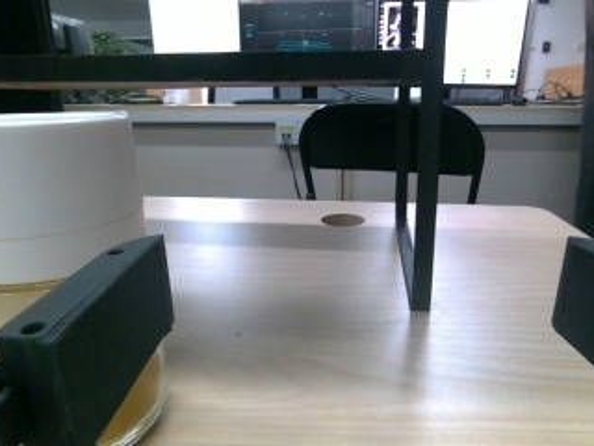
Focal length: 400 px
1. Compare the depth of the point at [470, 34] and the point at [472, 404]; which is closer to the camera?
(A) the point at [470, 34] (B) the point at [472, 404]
(B)
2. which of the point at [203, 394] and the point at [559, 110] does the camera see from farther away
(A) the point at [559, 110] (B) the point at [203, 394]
(A)
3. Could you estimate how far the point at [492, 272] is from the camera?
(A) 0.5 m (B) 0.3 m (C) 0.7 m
(B)
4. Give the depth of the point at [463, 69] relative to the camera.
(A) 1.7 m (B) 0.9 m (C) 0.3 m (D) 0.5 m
(A)
